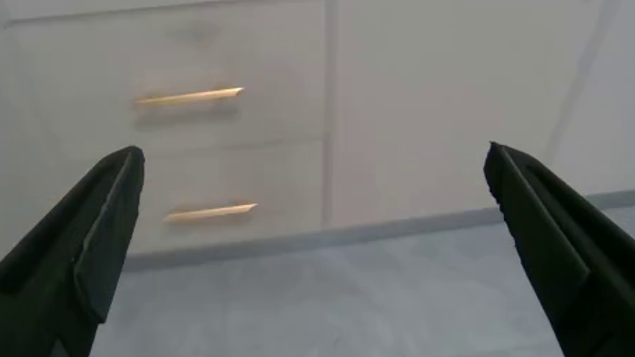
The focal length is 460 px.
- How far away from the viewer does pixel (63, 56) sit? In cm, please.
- Maybe 59.1 cm.
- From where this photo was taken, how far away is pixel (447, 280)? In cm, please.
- Pixel (447, 280) sits about 93.4 cm away.
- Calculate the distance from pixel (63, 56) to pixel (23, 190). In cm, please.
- Straight line: 27.9 cm.
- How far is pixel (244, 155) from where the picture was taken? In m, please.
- About 0.787 m.
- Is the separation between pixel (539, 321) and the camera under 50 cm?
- no
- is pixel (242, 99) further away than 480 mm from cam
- yes
